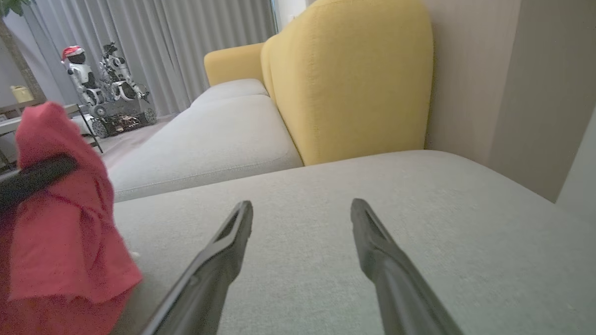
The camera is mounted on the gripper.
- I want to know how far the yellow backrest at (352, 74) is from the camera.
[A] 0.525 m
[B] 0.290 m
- [A] 0.525 m
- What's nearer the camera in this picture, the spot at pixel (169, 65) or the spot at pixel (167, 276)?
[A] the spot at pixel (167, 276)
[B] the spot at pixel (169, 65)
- [A] the spot at pixel (167, 276)
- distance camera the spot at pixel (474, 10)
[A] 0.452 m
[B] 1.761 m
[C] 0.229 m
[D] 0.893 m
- [A] 0.452 m
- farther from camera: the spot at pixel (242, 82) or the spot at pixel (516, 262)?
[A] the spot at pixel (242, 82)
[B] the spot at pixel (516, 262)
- [A] the spot at pixel (242, 82)
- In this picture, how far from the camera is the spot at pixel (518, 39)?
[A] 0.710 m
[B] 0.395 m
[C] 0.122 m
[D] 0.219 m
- [B] 0.395 m
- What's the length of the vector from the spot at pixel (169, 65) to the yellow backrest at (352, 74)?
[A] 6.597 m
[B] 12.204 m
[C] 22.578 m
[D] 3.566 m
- [D] 3.566 m
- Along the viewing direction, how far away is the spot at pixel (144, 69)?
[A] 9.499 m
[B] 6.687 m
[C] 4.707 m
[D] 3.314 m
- [D] 3.314 m
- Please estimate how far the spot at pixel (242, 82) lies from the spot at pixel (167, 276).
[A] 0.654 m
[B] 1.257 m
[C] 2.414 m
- [C] 2.414 m
